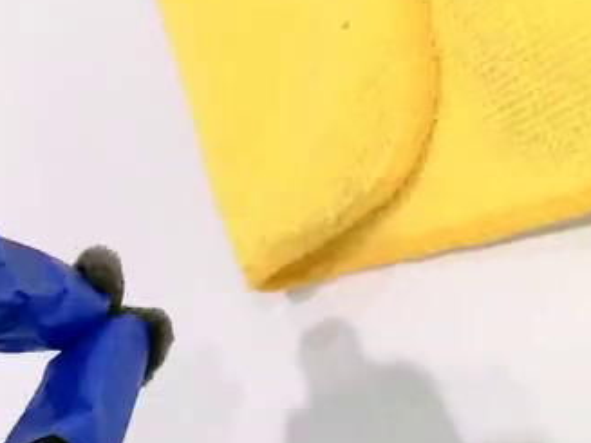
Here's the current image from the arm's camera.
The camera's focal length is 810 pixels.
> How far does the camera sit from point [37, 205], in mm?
About 245 mm.
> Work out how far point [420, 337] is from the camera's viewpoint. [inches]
About 7.2 in.
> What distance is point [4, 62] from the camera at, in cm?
About 24.6 cm.
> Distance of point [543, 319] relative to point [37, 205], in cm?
About 15.2 cm.
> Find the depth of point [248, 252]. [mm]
About 190 mm.
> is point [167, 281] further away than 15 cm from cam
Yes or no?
Yes.
